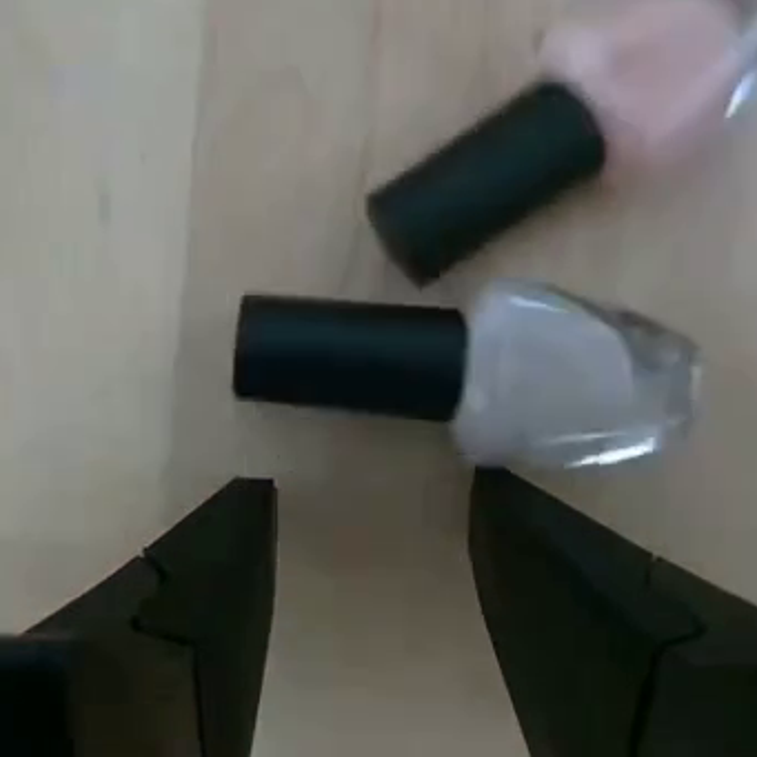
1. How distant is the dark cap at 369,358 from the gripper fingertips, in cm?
Roughly 2.5 centimeters.
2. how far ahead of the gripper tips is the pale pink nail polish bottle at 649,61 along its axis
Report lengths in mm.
Roughly 7 millimeters.
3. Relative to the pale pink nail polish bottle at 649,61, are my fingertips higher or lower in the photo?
Lower.
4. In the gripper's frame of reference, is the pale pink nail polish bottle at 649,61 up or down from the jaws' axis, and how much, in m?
Up 0.061 meters.
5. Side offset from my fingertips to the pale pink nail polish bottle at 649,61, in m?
Right 0.036 meters.
